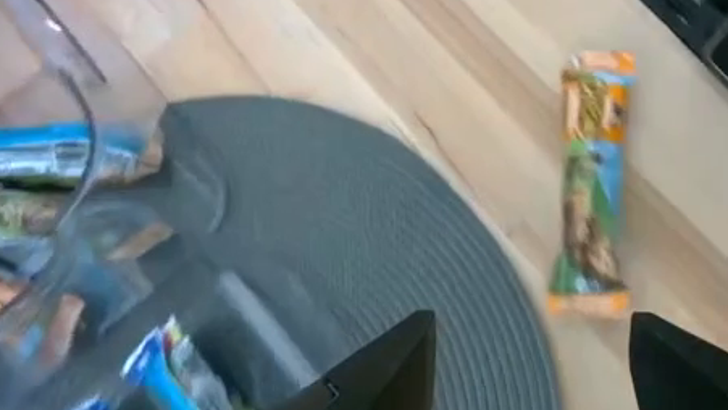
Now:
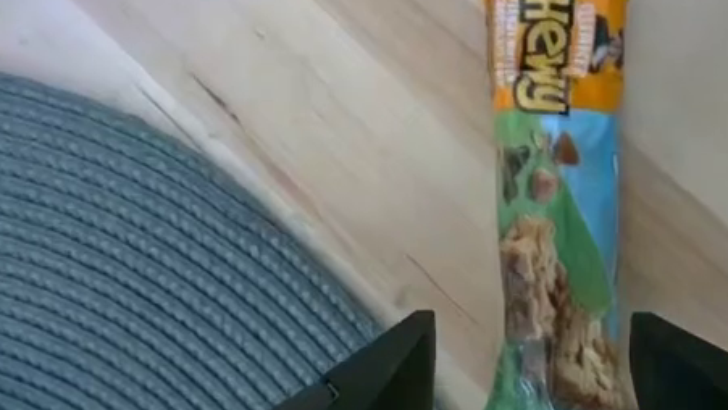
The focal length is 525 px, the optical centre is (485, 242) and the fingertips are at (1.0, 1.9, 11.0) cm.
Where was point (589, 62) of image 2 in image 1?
[610, 121]
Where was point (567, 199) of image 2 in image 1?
[596, 179]
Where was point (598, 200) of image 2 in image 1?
[610, 181]
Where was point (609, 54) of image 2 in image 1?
[619, 118]
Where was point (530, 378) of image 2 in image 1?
[573, 262]
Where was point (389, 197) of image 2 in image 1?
[506, 177]
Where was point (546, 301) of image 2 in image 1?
[584, 224]
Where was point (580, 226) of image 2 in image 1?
[602, 191]
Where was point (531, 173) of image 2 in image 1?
[581, 166]
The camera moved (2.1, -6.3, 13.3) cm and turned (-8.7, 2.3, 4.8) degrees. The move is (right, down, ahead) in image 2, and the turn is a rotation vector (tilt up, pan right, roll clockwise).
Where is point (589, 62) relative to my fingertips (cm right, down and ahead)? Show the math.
Match in image 1: (610, 121)
Lens distortion: small
With the camera's turn undone = (610, 121) rotated by (8.7, -2.3, -4.8) degrees = (579, 25)
Shift in y = 25 − 62 = -37 px
Pixels from centre = 25 − 242 = -217 px
Depth = (focal length × move down − pixels from centre × move ahead) ÷ shift = (525 × (-6.3) − (-217) × 13.3) ÷ (-37) = (-3307.5 − (-2886.1)) ÷ (-37) = -421.4 ÷ (-37) = 11.4 cm
Right of the camera = (x − centre x) × depth ÷ focal length = (589 − 485) × 11.4 ÷ 525 = 2.3 cm
Down from the camera = (y − centre y) × depth ÷ focal length = (62 − 242) × 11.4 ÷ 525 = -3.9 cm
From the fingertips = (right, down, depth) − fingertips = (2.3, -3.9, 11.4) − (1.0, 1.9, 11.0) = (1.3, -5.8, 0.4) cm
Would the fingertips close on that exact spot? no
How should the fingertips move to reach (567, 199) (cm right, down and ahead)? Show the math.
Match in image 1: (596, 179)
Lens distortion: small
With the camera's turn undone = (596, 179) rotated by (8.7, -2.3, -4.8) degrees = (568, 88)
Shift in y = 88 − 199 = -111 px
Pixels from centre = 88 − 242 = -154 px
Depth = (focal length × move down − pixels from centre × move ahead) ÷ shift = (525 × (-6.3) − (-154) × 13.3) ÷ (-111) = (-3307.5 − (-2048.2)) ÷ (-111) = -1259.3 ÷ (-111) = 11.3 cm
Right of the camera = (x − centre x) × depth ÷ focal length = (567 − 485) × 11.3 ÷ 525 = 1.8 cm
Down from the camera = (y − centre y) × depth ÷ focal length = (199 − 242) × 11.3 ÷ 525 = -0.9 cm
From the fingertips = (right, down, depth) − fingertips = (1.8, -0.9, 11.3) − (1.0, 1.9, 11.0) = (0.8, -2.8, 0.3) cm
Would the fingertips close on that exact spot? no
